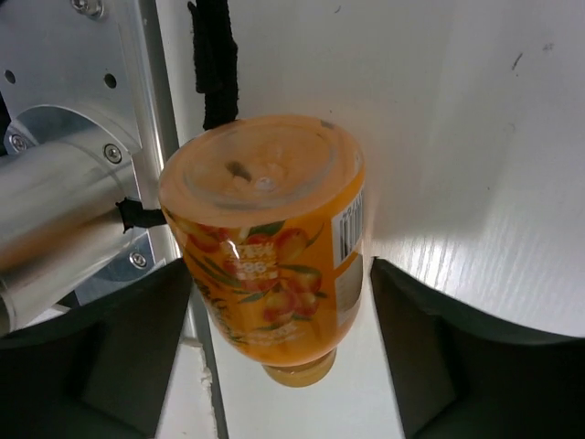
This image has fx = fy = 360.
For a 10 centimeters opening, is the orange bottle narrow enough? Yep.
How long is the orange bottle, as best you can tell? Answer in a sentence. I'd guess 8.4 centimeters.
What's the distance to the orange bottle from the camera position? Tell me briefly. Looks like 9.2 centimeters.
